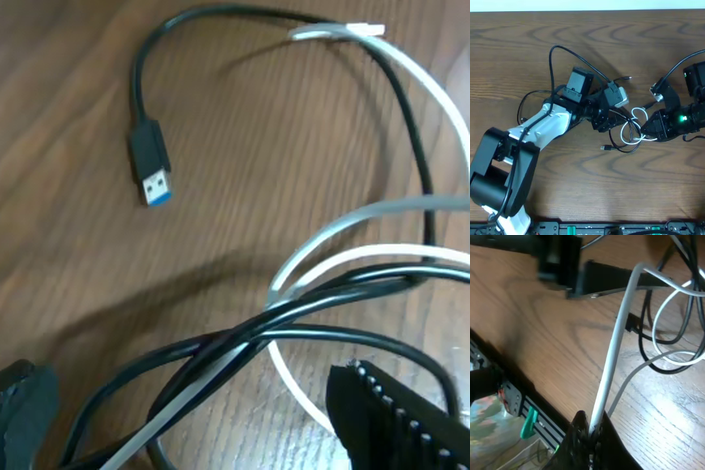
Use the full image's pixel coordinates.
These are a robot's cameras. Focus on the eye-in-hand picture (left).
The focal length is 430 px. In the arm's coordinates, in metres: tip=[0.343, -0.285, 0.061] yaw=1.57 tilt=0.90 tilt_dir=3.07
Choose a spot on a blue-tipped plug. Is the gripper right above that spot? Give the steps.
Blue-tipped plug: at (151, 166)
Spot straight below the gripper: (180, 396)
Offset right in the picture ≈ -0.014 m
Offset up in the picture ≈ 0.099 m
Picture right, in the arm's axes = (cos(yaw), sin(yaw)) = (cos(1.57), sin(1.57)) = (0.001, 1.000)
Picture up, in the arm's axes = (-sin(yaw), cos(yaw)) = (-1.000, 0.001)
Move = offset right · picture right + offset up · picture up = -0.014 · (0.001, 1.000) + 0.099 · (-1.000, 0.001) = (-0.099, -0.014) m
Goal = tip + move = (0.343, -0.285) + (-0.099, -0.014) = (0.244, -0.299) m
Distance to move = √((-0.099)² + (-0.014)²) = 0.100 m
Lined up (within 0.02 m)? 0.100 ≥ 0.02, so no
